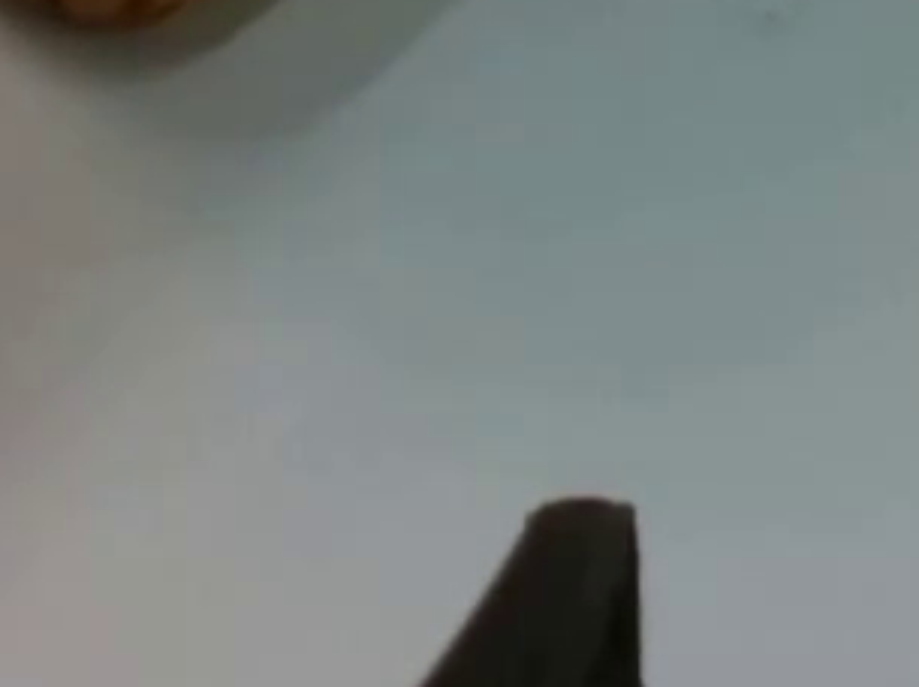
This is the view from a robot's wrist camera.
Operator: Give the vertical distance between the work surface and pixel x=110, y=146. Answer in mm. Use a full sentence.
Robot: Pixel x=110, y=146 is 0 mm above the work surface.
